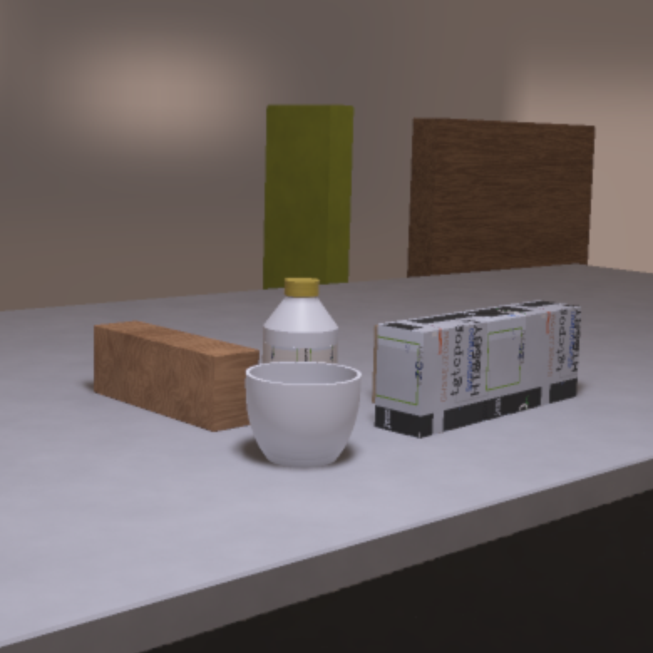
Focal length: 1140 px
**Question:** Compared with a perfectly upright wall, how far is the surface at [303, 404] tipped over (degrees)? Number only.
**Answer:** 3

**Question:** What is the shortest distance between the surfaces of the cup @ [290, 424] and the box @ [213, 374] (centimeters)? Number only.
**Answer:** 6

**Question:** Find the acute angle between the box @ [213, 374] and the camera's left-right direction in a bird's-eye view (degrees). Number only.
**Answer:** 47

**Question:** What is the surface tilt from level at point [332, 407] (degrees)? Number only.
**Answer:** 86

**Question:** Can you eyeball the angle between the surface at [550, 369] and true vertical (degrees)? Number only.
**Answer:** 0

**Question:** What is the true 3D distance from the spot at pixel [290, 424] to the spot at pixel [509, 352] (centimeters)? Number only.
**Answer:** 28

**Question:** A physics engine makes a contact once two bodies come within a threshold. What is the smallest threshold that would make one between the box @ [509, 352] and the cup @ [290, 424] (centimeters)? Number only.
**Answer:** 7

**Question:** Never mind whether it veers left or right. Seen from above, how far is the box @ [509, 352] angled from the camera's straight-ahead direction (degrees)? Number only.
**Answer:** 44

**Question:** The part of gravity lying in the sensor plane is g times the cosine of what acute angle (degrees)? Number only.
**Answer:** 9

